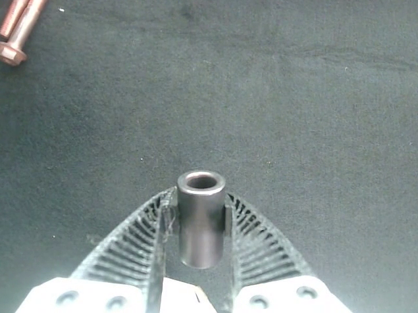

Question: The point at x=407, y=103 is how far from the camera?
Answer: 283mm

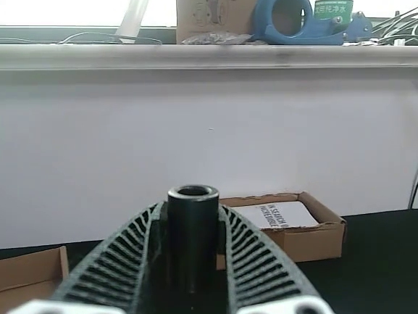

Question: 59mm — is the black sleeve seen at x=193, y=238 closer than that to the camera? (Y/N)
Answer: N

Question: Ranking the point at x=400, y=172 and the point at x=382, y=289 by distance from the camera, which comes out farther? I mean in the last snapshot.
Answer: the point at x=400, y=172

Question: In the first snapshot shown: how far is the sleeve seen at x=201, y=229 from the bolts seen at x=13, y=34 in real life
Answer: 222mm

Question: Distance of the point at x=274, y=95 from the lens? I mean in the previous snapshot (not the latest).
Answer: 264mm

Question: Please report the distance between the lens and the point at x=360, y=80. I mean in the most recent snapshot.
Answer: 490mm

